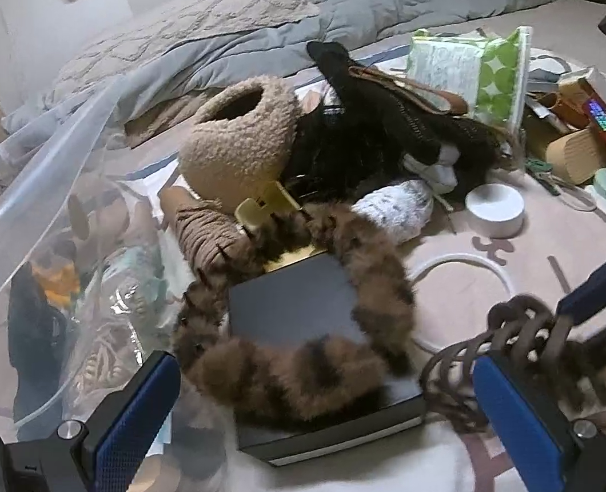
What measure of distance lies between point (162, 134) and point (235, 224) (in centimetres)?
51.5

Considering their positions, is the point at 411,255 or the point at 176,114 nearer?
the point at 411,255

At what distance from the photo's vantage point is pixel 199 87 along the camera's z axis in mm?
699

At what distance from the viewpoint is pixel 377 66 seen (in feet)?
1.732

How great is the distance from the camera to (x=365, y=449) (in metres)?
0.173

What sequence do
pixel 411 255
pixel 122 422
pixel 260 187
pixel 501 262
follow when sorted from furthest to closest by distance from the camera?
pixel 260 187 → pixel 411 255 → pixel 501 262 → pixel 122 422

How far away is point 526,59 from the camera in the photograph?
0.810 ft

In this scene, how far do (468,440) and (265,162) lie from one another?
0.273m

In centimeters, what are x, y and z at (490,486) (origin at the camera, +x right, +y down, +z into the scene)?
(9.6, 12.5, 13.2)

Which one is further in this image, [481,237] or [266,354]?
[481,237]

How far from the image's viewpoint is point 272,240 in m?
0.250

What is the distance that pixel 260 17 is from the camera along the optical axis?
684mm

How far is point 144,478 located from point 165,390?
10.8cm

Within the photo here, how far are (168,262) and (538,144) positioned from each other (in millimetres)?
407

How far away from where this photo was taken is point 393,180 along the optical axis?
11.18 inches

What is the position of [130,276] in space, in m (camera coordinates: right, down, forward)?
(-0.123, 0.021, 0.228)

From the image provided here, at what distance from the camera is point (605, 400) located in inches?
5.12

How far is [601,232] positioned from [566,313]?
0.485ft

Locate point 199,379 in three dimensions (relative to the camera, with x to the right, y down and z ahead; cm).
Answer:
(-5.2, 6.5, 15.9)

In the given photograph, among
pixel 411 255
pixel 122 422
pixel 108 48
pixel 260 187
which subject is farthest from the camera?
pixel 108 48

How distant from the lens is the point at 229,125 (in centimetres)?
31.2

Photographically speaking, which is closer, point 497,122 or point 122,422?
point 122,422

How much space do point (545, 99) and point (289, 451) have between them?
1.244ft
